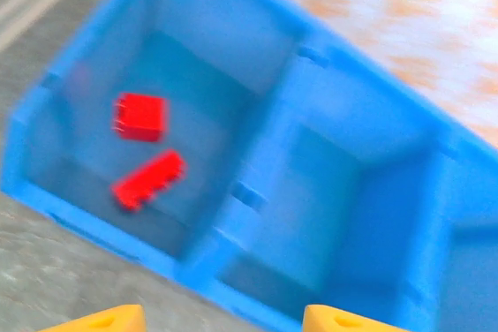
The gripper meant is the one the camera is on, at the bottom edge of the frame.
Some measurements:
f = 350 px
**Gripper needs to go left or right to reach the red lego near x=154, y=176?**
left

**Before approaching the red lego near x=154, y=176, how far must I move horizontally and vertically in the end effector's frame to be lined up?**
left 6.0 cm, down 4.5 cm

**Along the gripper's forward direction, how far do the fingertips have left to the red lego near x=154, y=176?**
about 20.3 cm

